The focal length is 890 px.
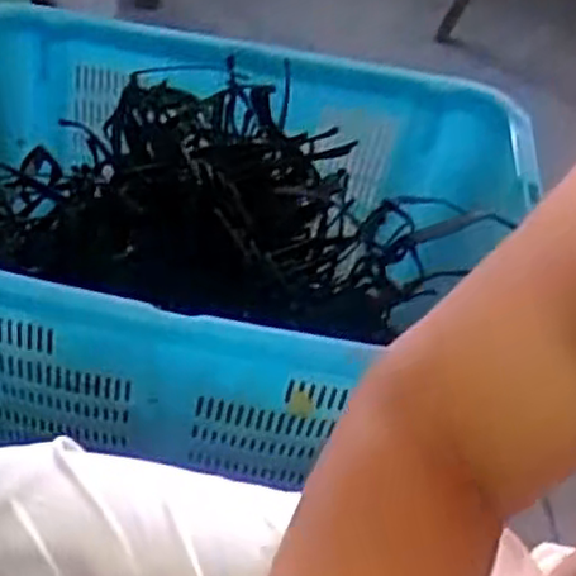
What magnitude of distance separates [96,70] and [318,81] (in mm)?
264

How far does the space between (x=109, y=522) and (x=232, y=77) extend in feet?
2.14

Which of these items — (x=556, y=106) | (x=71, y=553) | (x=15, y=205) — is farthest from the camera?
(x=556, y=106)

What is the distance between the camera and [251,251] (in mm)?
865

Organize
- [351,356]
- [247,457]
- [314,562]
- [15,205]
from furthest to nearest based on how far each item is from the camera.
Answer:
1. [15,205]
2. [247,457]
3. [351,356]
4. [314,562]

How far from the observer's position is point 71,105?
109.7 cm

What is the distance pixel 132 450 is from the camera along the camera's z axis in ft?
2.90

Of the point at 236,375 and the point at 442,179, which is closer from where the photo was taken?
the point at 236,375

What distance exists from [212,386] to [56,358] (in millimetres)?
143

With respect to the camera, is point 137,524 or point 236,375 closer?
point 137,524

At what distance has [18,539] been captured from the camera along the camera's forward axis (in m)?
0.48

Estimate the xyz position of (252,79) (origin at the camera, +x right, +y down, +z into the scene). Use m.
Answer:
(-0.043, -0.236, 1.033)

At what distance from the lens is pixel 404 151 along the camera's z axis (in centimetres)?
110.5

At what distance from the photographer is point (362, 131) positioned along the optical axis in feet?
3.56

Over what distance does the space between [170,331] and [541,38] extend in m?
1.41

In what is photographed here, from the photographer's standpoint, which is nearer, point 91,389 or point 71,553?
point 71,553

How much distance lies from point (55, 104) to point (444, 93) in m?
0.46

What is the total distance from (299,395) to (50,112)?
52.3cm

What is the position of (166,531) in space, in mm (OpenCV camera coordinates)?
(-69, 137, 493)

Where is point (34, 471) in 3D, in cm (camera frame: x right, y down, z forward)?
(-15.3, 11.1, 51.8)

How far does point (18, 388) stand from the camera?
830mm

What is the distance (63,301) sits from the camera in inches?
28.86

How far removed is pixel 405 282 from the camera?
3.155 ft
